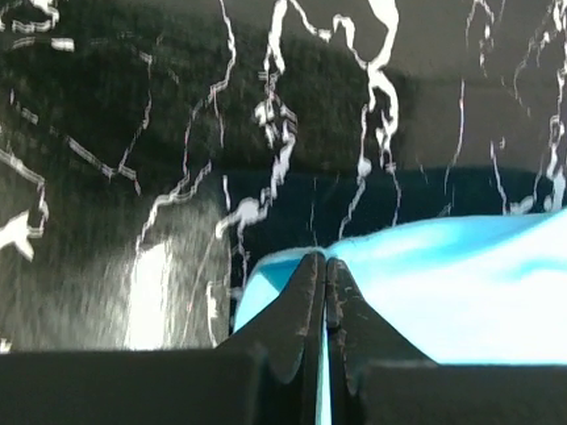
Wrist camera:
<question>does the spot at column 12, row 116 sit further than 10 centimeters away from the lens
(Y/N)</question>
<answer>Y</answer>
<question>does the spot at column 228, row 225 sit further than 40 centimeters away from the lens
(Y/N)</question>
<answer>N</answer>
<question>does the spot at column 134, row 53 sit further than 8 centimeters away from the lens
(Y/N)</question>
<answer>Y</answer>
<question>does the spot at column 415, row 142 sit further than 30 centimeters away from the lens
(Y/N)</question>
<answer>N</answer>
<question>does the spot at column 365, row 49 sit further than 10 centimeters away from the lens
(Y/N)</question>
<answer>Y</answer>
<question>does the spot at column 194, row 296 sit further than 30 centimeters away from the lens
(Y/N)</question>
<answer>N</answer>
